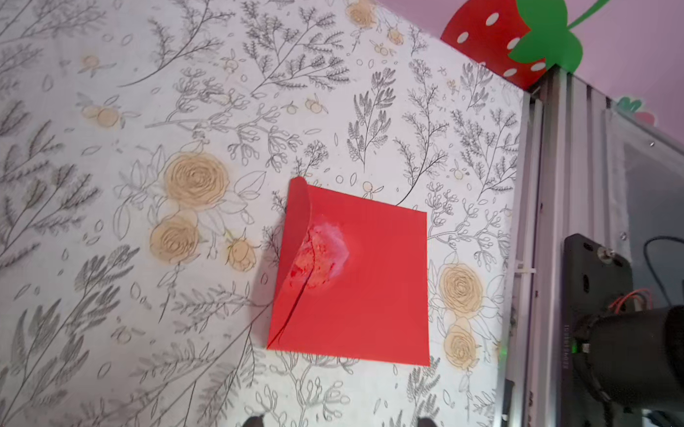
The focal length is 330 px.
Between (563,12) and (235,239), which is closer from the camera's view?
(235,239)

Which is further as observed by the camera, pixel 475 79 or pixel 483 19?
pixel 483 19

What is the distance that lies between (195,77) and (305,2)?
0.434 feet

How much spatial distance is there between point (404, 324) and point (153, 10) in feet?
0.94

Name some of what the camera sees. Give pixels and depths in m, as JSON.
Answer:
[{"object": "envelope", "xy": [364, 289], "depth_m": 0.223}]

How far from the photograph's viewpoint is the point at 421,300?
0.767 ft

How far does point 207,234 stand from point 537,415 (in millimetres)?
258

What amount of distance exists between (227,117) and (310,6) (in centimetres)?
14.3

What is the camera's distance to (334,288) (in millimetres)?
216

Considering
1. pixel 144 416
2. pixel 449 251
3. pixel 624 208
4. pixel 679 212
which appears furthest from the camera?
pixel 679 212

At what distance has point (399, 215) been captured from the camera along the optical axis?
0.26 meters

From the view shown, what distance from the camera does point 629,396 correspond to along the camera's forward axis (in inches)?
8.21

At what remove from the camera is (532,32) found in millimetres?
378

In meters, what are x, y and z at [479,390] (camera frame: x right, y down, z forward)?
(0.097, 0.118, 0.221)

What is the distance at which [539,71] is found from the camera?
40.4 centimetres

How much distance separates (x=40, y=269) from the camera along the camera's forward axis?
17.5cm

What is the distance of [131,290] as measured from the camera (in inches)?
7.22

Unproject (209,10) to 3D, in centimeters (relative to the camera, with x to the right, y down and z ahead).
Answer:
(-10.6, -15.0, 27.8)
